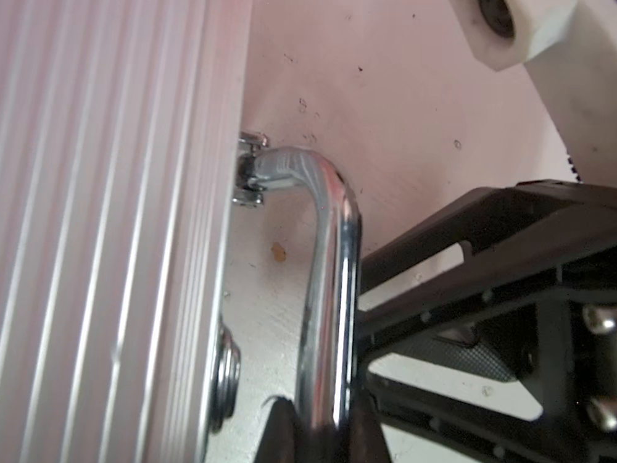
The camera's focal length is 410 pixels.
From where the picture was taken, pixel (198, 226) is about 0.077 m away.
Measured from the camera, pixel (122, 107) is 0.071 m away.
The image puts pixel (65, 187) at a depth of 0.069 m.
